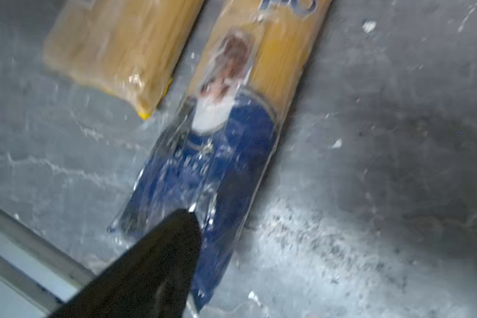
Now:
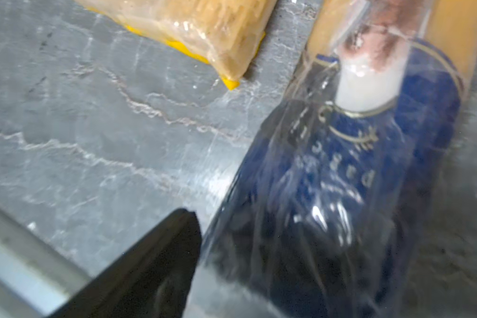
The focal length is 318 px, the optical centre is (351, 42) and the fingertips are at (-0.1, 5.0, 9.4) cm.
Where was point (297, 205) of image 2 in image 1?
[164, 189]
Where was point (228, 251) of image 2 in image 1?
[127, 220]
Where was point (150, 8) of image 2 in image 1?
[89, 69]
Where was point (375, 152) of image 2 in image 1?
[209, 155]
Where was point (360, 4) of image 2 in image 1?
[212, 64]
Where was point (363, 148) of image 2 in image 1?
[203, 152]
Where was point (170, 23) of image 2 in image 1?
[102, 79]
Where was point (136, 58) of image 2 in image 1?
[87, 99]
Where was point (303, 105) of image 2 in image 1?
[176, 128]
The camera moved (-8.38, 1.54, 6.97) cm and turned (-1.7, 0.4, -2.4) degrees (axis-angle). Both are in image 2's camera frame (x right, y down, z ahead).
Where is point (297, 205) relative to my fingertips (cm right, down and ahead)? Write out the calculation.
Same point in image 1: (164, 189)
Lens distortion: small
Corrected for the turn = (164, 189) rotated by (1.7, -0.4, 2.4) degrees = (158, 170)
Shift in x = 158 - 297 = -139 px
Pixels from centre = 158 - 351 = -193 px
Depth = (focal length · move right - pixels from centre · move ahead) / shift = (318 · (-8.38) - (-193) · 6.97) / (-139) = (-2664.84 - (-1345.21)) / (-139) = -1319.63 / (-139) = 9.5 cm
Right of the camera ≈ -1.6 cm
Down from the camera ≈ 4.5 cm
Offset = (right, down, depth) - fingertips = (-1.6, 4.5, 9.5) - (-0.1, 5.0, 9.4) = (-1.5, -0.5, 0.1) cm
Between the fingers? yes
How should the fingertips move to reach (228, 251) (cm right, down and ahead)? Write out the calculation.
Same point in image 1: (127, 220)
Lens distortion: small
Corrected for the turn = (127, 220) rotated by (1.7, -0.4, 2.4) degrees = (120, 199)
Shift in x = 120 - 228 = -108 px
Pixels from centre = 120 - 351 = -231 px
Depth = (focal length · move right - pixels from centre · move ahead) / shift = (318 · (-8.38) - (-231) · 6.97) / (-108) = (-2664.84 - (-1610.07)) / (-108) = -1054.77 / (-108) = 9.8 cm
Right of the camera ≈ -3.8 cm
Down from the camera ≈ 6.0 cm
Offset = (right, down, depth) - fingertips = (-3.8, 6.0, 9.8) - (-0.1, 5.0, 9.4) = (-3.7, 1.0, 0.4) cm
Between the fingers? maybe
